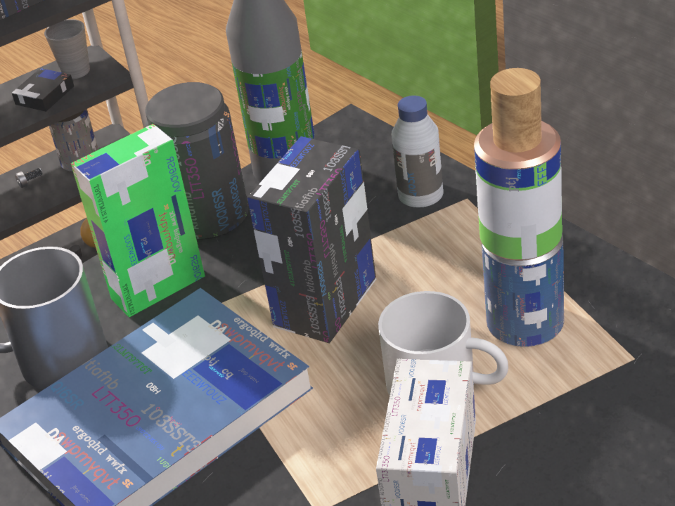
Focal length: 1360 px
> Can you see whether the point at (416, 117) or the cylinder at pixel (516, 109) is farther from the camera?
the point at (416, 117)
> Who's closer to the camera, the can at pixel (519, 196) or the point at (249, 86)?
the can at pixel (519, 196)
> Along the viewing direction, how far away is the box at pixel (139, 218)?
roughly 1.33 meters
